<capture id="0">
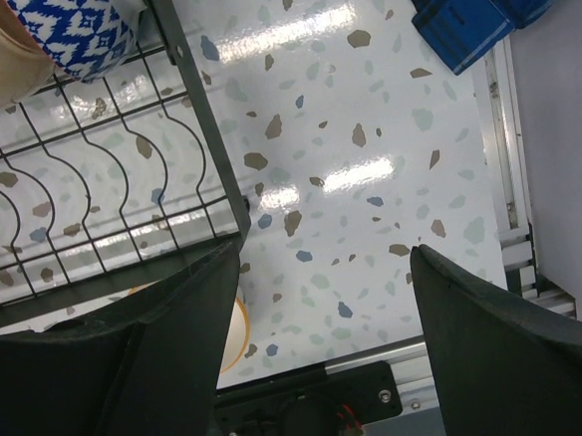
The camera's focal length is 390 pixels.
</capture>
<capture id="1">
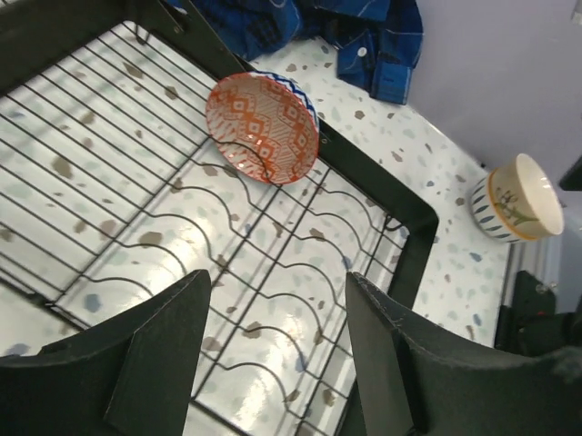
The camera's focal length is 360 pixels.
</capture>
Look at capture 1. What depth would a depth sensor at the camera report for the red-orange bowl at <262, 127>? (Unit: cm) It's about 35.2 cm away.
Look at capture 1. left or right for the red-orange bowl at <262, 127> Going by the photo, left.
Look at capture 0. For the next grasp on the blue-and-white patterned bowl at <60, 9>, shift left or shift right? Should be left.
